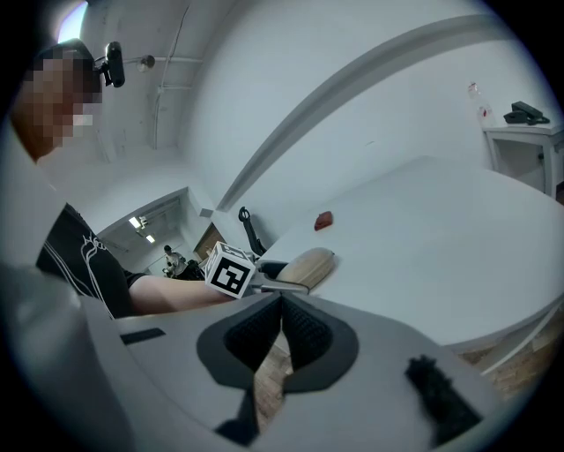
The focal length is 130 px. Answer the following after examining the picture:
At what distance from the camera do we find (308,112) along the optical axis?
815 mm

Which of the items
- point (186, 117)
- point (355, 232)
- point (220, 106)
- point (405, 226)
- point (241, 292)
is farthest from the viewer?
point (186, 117)

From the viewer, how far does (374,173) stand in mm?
792

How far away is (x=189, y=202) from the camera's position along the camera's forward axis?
2819 mm

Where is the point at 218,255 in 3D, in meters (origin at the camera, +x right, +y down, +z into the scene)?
(-0.104, 0.051, 0.201)

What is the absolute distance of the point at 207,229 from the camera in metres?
2.956

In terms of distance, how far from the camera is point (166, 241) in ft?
14.563

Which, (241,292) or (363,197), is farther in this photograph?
(363,197)

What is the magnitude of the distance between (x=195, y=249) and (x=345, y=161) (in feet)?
19.339

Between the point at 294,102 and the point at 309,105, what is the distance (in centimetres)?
12.1

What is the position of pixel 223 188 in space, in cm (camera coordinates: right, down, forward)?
(-79.2, -47.7, 164.8)

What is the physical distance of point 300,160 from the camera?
3.461 feet

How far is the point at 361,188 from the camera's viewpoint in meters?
0.769

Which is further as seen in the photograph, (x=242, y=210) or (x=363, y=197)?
(x=242, y=210)

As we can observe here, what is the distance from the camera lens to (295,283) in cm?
24.7

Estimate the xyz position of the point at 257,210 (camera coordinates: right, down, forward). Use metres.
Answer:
(-0.327, -0.179, 1.687)

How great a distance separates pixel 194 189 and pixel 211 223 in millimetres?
905

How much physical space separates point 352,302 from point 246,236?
6.972 feet

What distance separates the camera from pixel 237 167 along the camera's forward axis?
131.9 centimetres

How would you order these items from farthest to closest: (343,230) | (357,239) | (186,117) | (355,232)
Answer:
(186,117) → (343,230) → (355,232) → (357,239)

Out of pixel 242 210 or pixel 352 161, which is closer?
pixel 352 161

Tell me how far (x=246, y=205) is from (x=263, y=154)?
0.769 m

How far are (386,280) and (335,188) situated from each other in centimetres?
94.3
